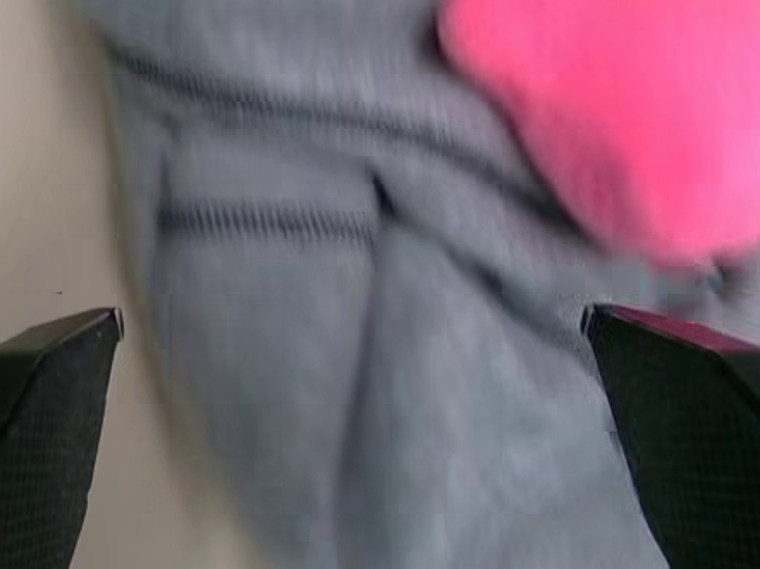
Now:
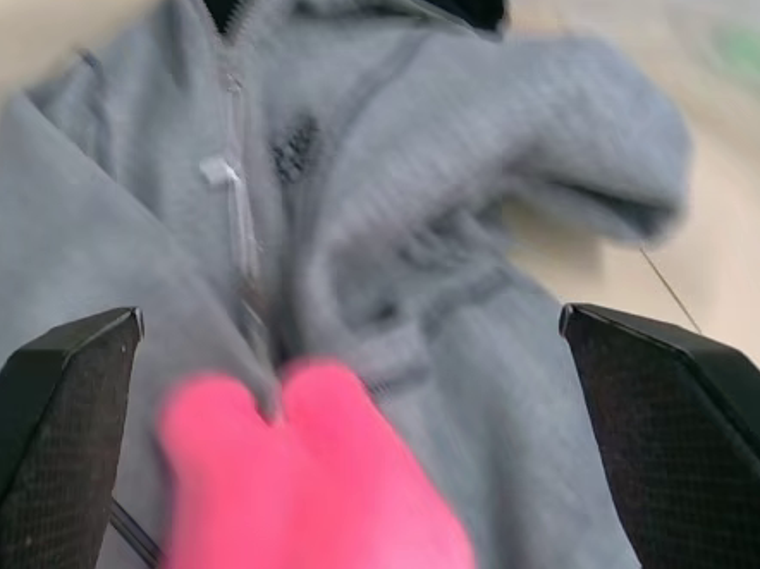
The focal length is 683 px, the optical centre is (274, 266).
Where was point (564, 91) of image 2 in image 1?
out of view
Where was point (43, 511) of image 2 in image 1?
on the gripper
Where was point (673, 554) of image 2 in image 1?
on the gripper
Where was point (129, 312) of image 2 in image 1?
on the gripper
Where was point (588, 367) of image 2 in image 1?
on the gripper
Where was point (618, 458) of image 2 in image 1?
on the gripper
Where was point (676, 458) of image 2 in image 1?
on the gripper
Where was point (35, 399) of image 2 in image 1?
on the gripper
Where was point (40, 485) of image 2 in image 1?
on the gripper
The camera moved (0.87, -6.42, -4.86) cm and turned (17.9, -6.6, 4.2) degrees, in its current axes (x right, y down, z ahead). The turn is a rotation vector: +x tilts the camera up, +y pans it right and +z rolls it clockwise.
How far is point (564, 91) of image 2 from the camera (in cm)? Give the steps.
Match in image 1: out of view, so can't triangulate
Depth ≈ 24.6 cm
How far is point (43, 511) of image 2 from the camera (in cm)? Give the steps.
Match in image 1: it moves with the camera, so can't triangulate
Depth ≈ 6.5 cm
